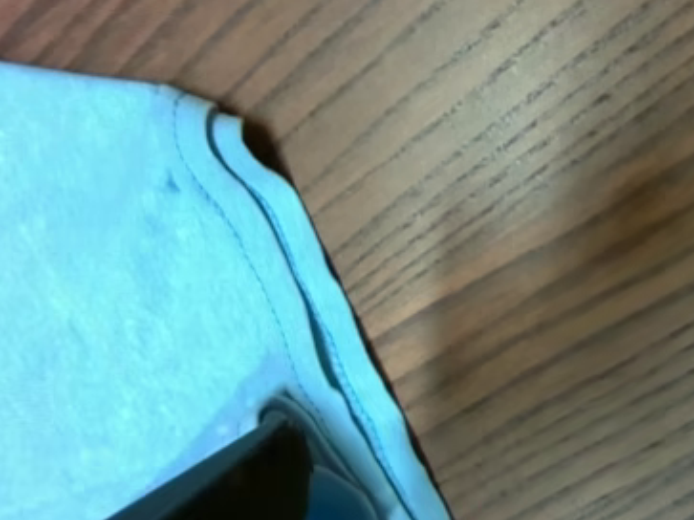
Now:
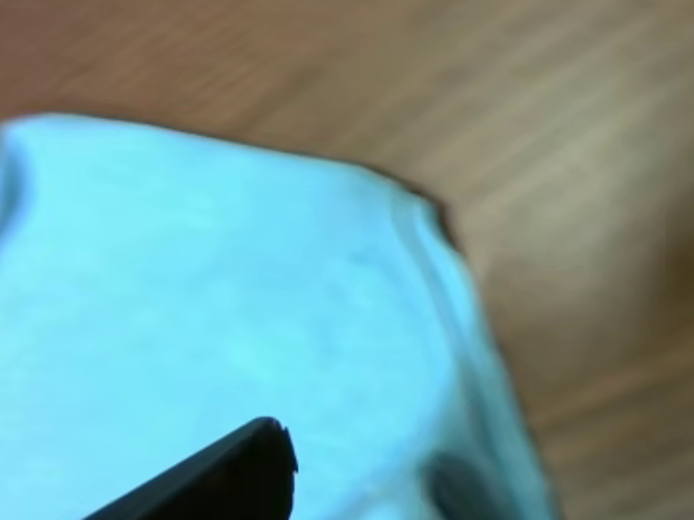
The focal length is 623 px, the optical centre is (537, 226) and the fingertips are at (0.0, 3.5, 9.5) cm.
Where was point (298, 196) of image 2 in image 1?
[95, 120]
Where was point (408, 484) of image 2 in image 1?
[259, 424]
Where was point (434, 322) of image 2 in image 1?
[263, 250]
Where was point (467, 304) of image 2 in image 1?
[300, 232]
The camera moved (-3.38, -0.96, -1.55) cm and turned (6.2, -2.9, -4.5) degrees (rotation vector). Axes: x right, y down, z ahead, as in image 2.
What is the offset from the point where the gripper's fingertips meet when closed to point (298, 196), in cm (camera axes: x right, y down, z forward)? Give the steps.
Match in image 1: (95, 120)
Lens distortion: small
Without the rotation = (95, 120) rotated by (-6.2, 2.9, 4.5) degrees = (153, 159)
Disparity in x = 153 - 298 = -145 px
Pixels from centre = 153 - 537 = -384 px
Depth = (focal length * move right - pixels from centre * move ahead) / disparity = (623 * (-3.38) - (-384) * (-1.55)) / (-145) = (-2105.74 - 595.2) / (-145) = -2700.94 / (-145) = 18.6 cm
Right of the camera = (x - centre x) * depth / focal length = (298 - 537) * 18.6 / 623 = -7.1 cm
Down from the camera = (y - centre y) * depth / focal length = (196 - 226) * 18.6 / 623 = -0.9 cm
Offset = (right, down, depth) - fingertips = (-7.1, -0.9, 18.6) - (0.0, 3.5, 9.5) = (-7.1, -4.4, 9.1) cm
Between the fingers? no
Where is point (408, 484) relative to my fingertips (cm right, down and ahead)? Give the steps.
Match in image 1: (259, 424)
Lens distortion: small
Without the rotation = (259, 424) rotated by (-6.2, 2.9, 4.5) degrees = (269, 474)
Disparity in x = 269 - 408 = -139 px
Pixels from centre = 269 - 537 = -268 px
Depth = (focal length * move right - pixels from centre * move ahead) / disparity = (623 * (-3.38) - (-268) * (-1.55)) / (-139) = (-2105.74 - 415.4) / (-139) = -2521.14 / (-139) = 18.1 cm
Right of the camera = (x - centre x) * depth / focal length = (408 - 537) * 18.1 / 623 = -3.7 cm
Down from the camera = (y - centre y) * depth / focal length = (484 - 226) * 18.1 / 623 = 7.5 cm
Offset = (right, down, depth) - fingertips = (-3.7, 7.5, 18.1) - (0.0, 3.5, 9.5) = (-3.7, 4.0, 8.6) cm
Between the fingers? no
